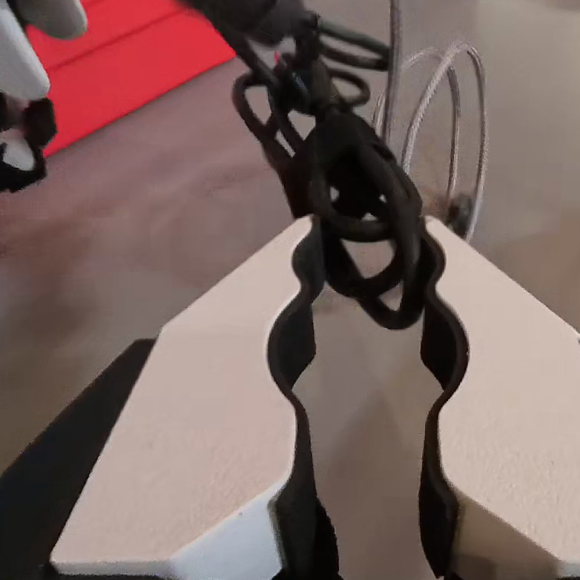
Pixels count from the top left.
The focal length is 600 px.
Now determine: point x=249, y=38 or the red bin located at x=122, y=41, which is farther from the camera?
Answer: The red bin located at x=122, y=41
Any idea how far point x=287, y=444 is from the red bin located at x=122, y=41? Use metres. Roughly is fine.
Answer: Around 0.37 m
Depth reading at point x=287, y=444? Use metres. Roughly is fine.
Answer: Around 0.08 m
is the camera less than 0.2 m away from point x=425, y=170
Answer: No
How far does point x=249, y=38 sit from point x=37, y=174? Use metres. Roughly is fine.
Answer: Around 0.16 m
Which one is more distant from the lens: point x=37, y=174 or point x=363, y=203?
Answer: Point x=37, y=174
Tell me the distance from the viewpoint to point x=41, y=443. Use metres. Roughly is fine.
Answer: Around 0.08 m
